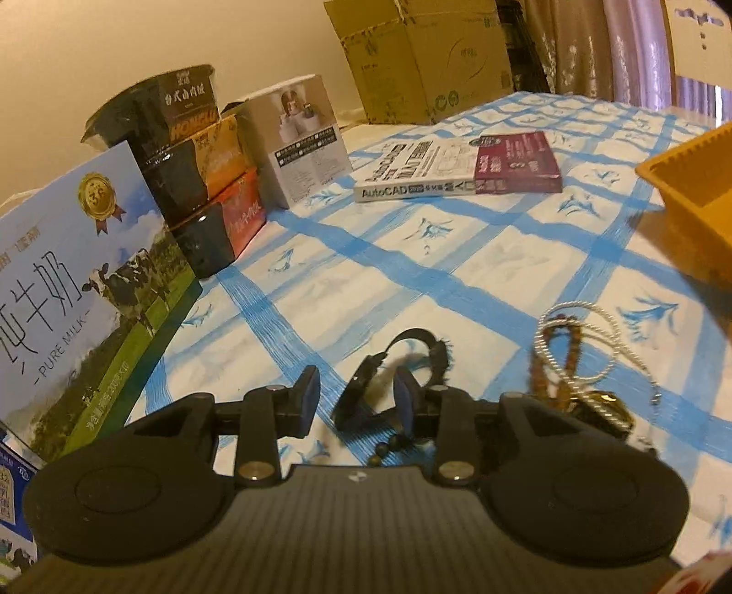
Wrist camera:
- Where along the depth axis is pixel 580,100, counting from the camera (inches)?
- approx. 25.2 inches
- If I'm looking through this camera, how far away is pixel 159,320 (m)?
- approx. 0.298 metres
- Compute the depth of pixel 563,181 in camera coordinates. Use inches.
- approx. 13.0 inches
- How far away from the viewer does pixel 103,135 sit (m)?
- approx. 0.281 metres
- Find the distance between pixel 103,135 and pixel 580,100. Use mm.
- approx. 993 millimetres
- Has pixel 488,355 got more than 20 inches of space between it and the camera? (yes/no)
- no
